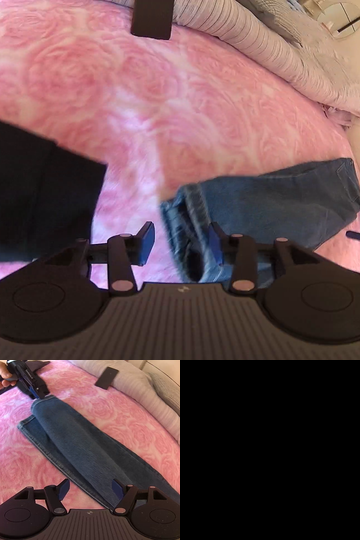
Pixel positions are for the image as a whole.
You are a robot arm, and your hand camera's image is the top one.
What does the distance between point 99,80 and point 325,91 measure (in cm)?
78.0

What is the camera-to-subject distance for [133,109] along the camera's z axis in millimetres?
228

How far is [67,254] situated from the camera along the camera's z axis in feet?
0.274

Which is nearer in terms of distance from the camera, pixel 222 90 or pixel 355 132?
pixel 222 90

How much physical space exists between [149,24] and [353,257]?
2.760ft

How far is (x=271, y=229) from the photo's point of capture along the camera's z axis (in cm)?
27.1

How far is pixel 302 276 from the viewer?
2.32 inches

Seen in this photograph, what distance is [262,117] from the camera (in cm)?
38.0

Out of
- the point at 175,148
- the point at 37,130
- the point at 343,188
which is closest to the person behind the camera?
the point at 37,130

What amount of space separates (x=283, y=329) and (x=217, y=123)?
0.942 ft

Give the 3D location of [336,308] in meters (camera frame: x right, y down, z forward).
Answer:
(0.047, 0.039, 0.040)

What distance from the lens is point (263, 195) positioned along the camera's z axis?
0.290 metres

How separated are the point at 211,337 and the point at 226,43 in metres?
0.541

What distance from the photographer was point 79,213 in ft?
0.491

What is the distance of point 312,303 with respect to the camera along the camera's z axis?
0.149 feet

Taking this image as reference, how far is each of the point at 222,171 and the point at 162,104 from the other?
0.386ft

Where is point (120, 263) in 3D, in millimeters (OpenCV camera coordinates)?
(-24, 34, 77)

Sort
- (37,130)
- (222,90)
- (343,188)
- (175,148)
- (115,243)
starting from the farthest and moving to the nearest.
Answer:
1. (343,188)
2. (222,90)
3. (175,148)
4. (37,130)
5. (115,243)

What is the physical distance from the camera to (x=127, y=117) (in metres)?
0.221

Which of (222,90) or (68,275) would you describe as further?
(222,90)

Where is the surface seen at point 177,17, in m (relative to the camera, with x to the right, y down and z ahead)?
(-0.010, -0.325, 0.320)

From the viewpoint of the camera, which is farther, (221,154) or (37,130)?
(221,154)

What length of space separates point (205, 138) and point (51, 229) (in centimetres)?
21.3
